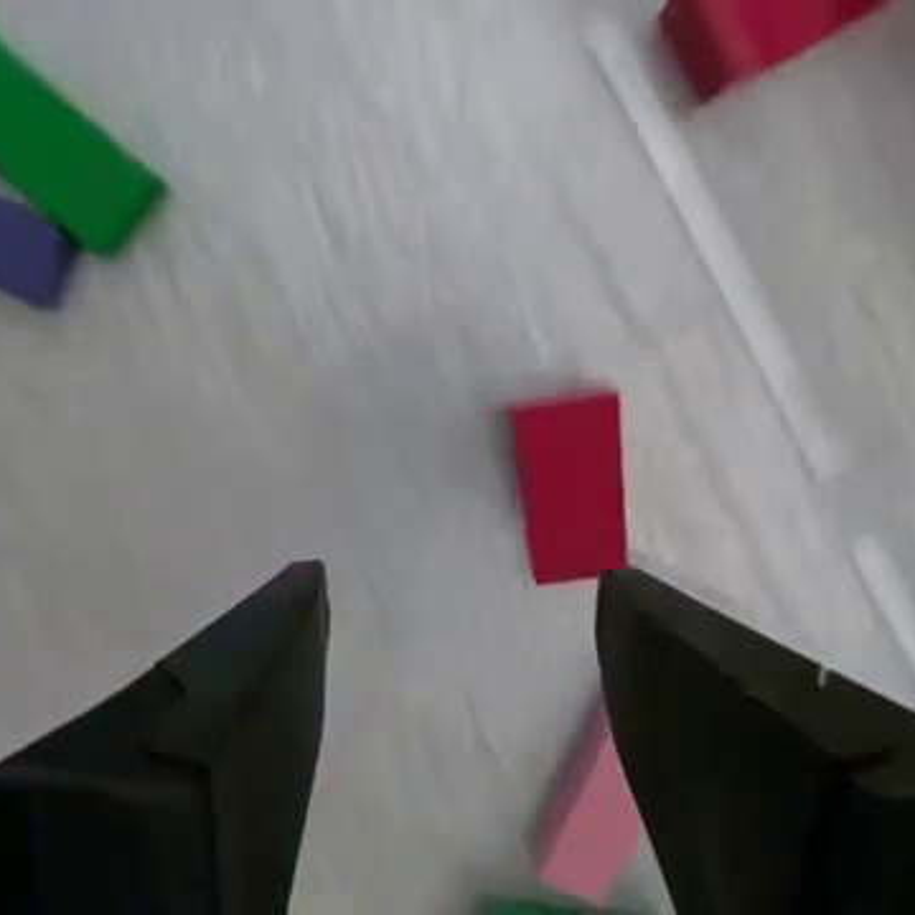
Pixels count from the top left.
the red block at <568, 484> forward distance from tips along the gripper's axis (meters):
0.139
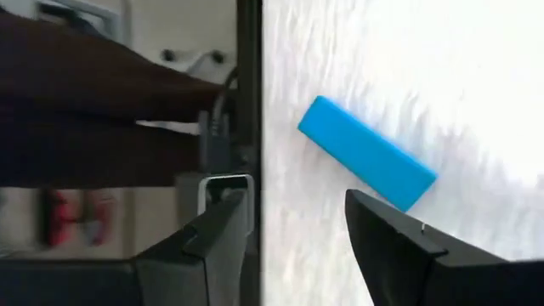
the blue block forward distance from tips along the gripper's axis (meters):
0.039
